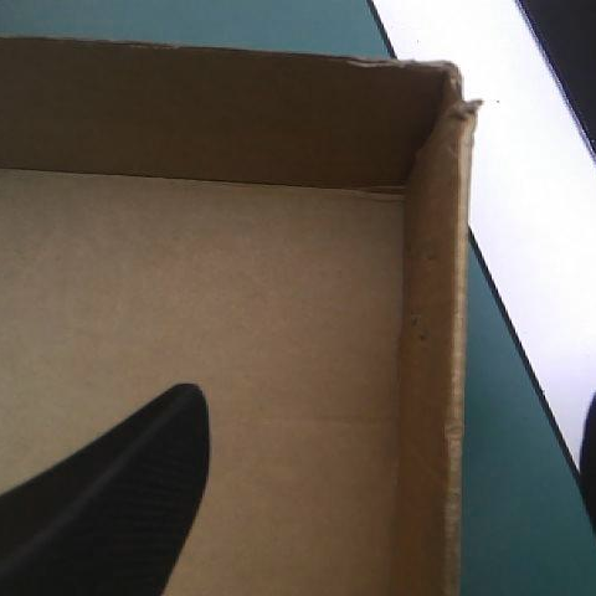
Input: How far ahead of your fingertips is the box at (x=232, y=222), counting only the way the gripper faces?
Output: 5.8 inches forward.
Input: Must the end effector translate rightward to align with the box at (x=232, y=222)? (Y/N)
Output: N
